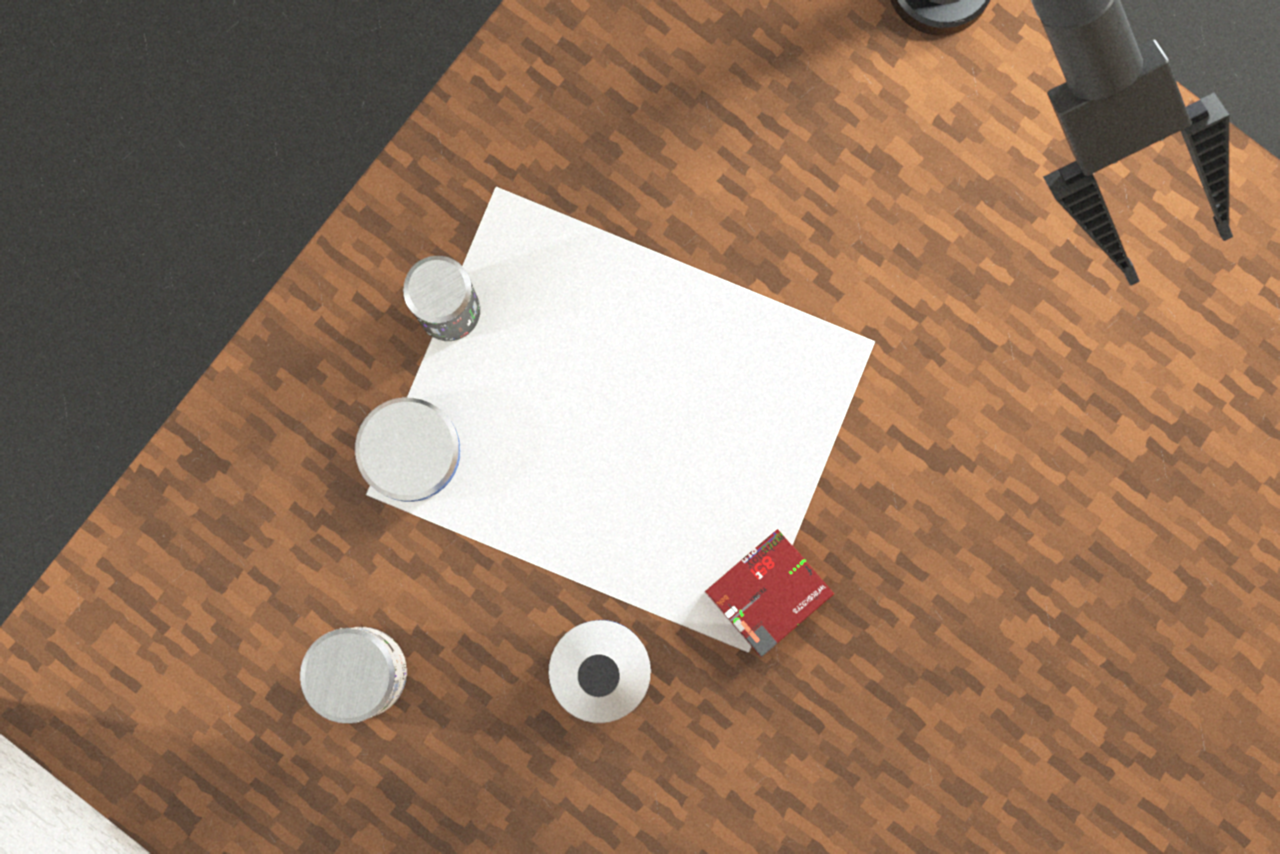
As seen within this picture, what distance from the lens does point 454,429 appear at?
1.92m

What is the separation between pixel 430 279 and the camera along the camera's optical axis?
5.978 feet

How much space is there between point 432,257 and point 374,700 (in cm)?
34.9

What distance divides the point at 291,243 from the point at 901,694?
114.1cm

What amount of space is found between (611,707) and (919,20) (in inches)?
25.37

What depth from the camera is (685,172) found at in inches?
77.44

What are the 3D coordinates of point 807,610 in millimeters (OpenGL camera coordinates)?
(137, -150, -1911)

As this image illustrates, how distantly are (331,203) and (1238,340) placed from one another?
121.2 centimetres

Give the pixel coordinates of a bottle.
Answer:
(599, 671)

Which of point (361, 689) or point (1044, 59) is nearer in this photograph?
point (361, 689)

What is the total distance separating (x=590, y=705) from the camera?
1.72 meters

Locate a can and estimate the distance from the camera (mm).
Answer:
(408, 449), 1910 mm

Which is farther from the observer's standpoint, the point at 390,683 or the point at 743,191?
the point at 743,191

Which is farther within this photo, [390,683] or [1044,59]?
[1044,59]

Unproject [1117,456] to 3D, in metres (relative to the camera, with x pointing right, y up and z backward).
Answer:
(0.400, -0.025, -1.951)

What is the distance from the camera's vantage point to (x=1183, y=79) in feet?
9.20

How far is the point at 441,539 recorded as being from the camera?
1940 millimetres

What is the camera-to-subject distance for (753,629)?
1.91 m

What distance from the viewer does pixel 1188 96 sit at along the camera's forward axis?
6.485 ft
